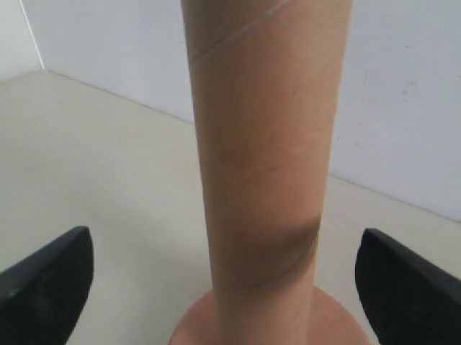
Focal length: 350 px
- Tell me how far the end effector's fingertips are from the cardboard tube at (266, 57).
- around 0.066 m
